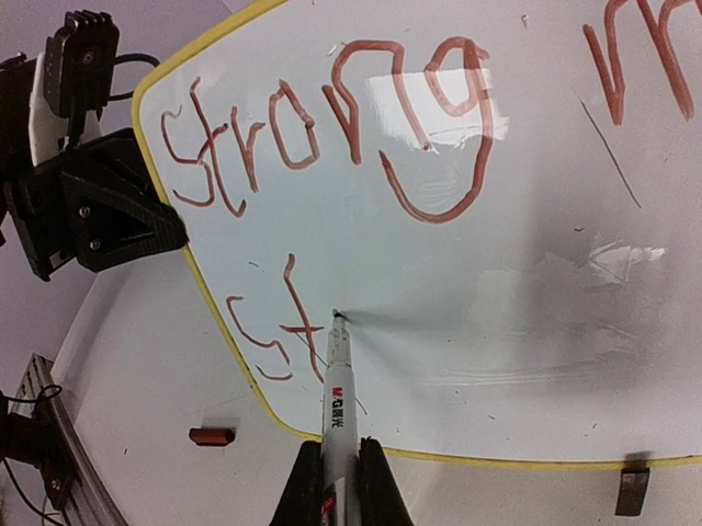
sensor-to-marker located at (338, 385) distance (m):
0.111
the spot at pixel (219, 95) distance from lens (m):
0.124
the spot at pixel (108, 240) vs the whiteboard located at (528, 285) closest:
whiteboard located at (528, 285)
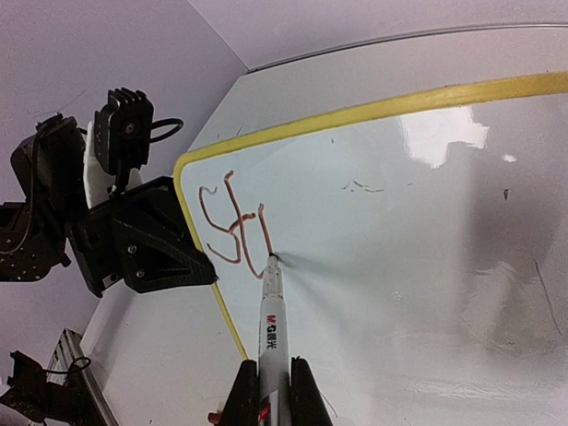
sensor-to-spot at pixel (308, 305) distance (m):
0.151
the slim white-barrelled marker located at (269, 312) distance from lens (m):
0.110
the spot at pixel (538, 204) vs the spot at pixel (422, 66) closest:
spot at pixel (538, 204)
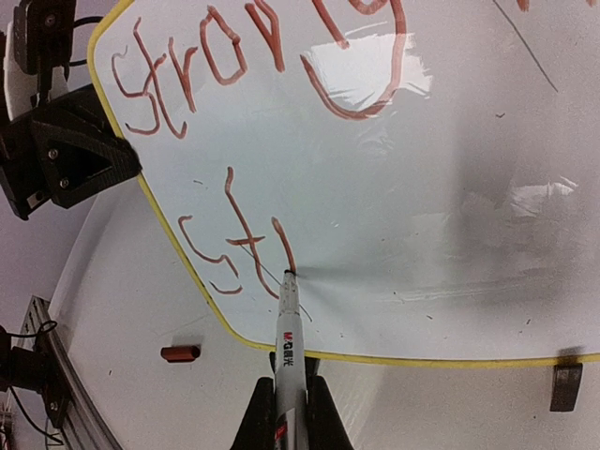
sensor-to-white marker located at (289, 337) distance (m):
0.108
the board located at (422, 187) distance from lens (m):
0.101
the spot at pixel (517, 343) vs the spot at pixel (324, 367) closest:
spot at pixel (517, 343)
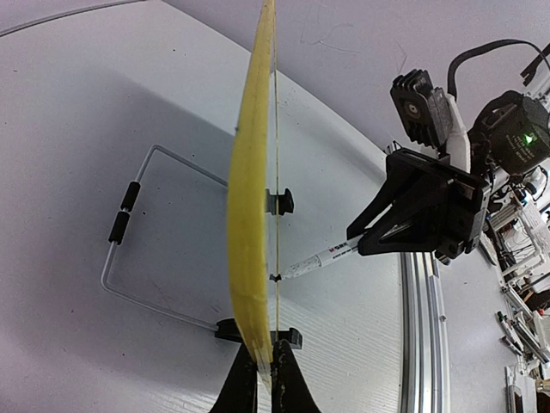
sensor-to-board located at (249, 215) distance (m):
0.044
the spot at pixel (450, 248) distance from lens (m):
0.208
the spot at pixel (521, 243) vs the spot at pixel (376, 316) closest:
spot at pixel (376, 316)
